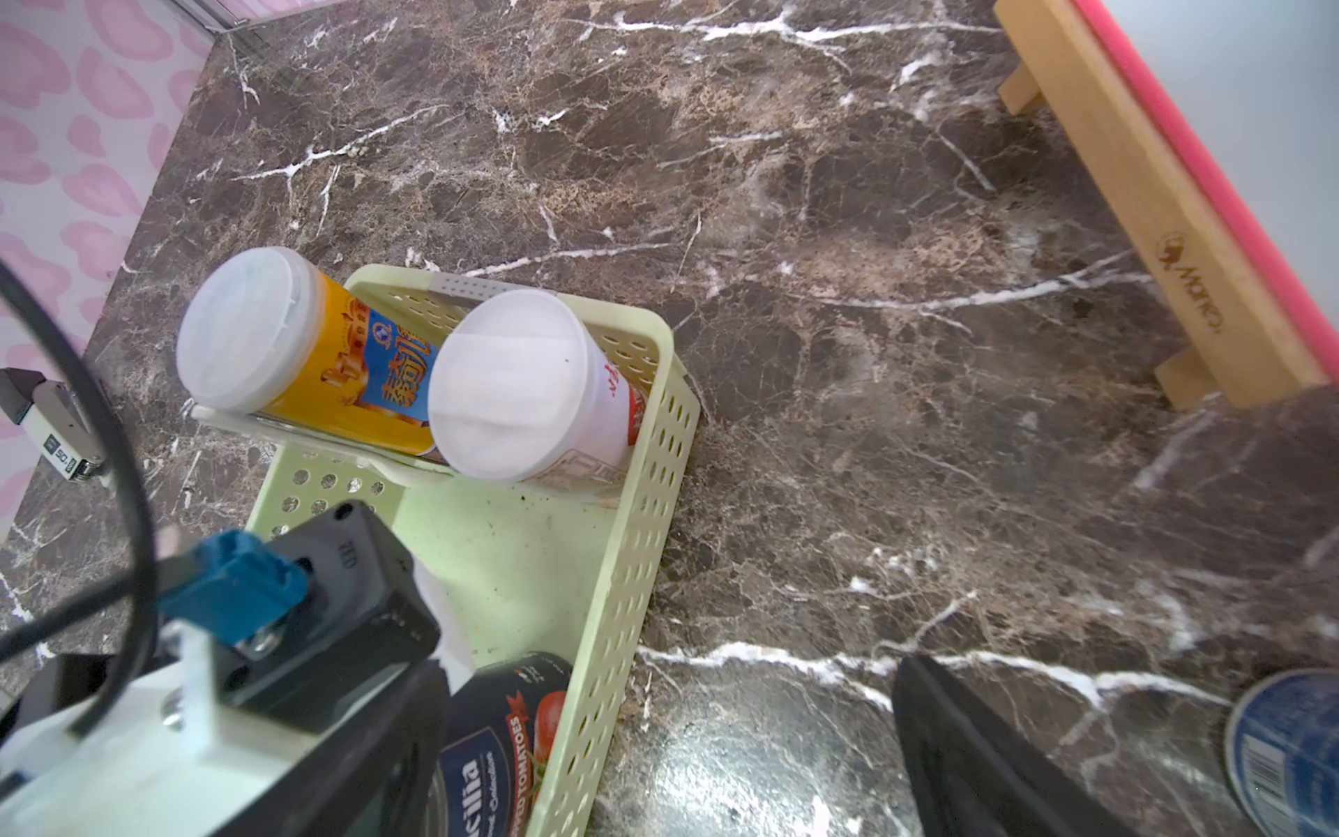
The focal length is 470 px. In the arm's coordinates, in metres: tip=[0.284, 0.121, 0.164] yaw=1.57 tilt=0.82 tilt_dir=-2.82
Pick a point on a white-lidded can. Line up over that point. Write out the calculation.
White-lidded can: pixel (537, 411)
Where the gripper would land: (765, 624)
Gap right in the image ≈ -0.055 m
Gap up in the image ≈ 0.069 m
Image right, in the arm's axes = (cos(yaw), sin(yaw)) = (cos(1.57), sin(1.57)) = (0.001, 1.000)
Image up, in the arm's axes = (-sin(yaw), cos(yaw)) = (-1.000, 0.001)
Move = gap right × image right + gap up × image up = -0.055 × (0.001, 1.000) + 0.069 × (-1.000, 0.001) = (-0.069, -0.055) m
Goal = tip + move = (0.284, 0.121) + (-0.069, -0.055) = (0.215, 0.066) m
Distance to move = √((-0.069)² + (-0.055)²) = 0.088 m
Lined up to begin with (within 0.02 m)? 0.088 ≥ 0.02, so no
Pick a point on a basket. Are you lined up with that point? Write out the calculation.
Basket: pixel (546, 565)
Where the gripper would land: (765, 624)
Gap right in the image ≈ -0.125 m
Gap up in the image ≈ 0.026 m
Image right, in the arm's axes = (cos(yaw), sin(yaw)) = (cos(1.57), sin(1.57)) = (0.001, 1.000)
Image up, in the arm's axes = (-sin(yaw), cos(yaw)) = (-1.000, 0.001)
Move = gap right × image right + gap up × image up = -0.125 × (0.001, 1.000) + 0.026 × (-1.000, 0.001) = (-0.026, -0.125) m
Goal = tip + move = (0.284, 0.121) + (-0.026, -0.125) = (0.258, -0.004) m
Distance to move = √((-0.026)² + (-0.125)²) = 0.128 m
Lined up (within 0.02 m)? 0.128 ≥ 0.02, so no
